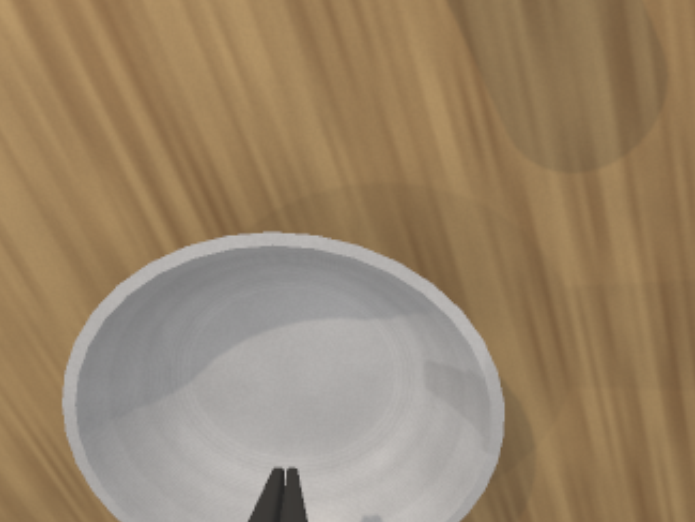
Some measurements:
Q1. The spot at pixel (88,90) and the bowl @ (283,394): how much farther off is the second one? (in meters)
A1. 0.031 m

Q2. depth from camera for the spot at pixel (497,262)
(in meters)
A2. 0.153 m

Q3. Estimate the distance between the camera and the spot at pixel (409,182). (in meters)
A3. 0.144 m

Q4. Depth order question: does the spot at pixel (120,69) come after the spot at pixel (668,313) going away from the camera? Reply YES or NO.
A4. NO

Q5. How far apart are the spot at pixel (88,90) and the spot at pixel (120,69) in real space, point to point? (in meters)
A5. 0.009 m

Q6. What depth does the camera see the spot at pixel (5,424) at? (in meters)
A6. 0.177 m

Q7. What distance separates the spot at pixel (276,197) from the camera? (in meters)
A7. 0.146 m

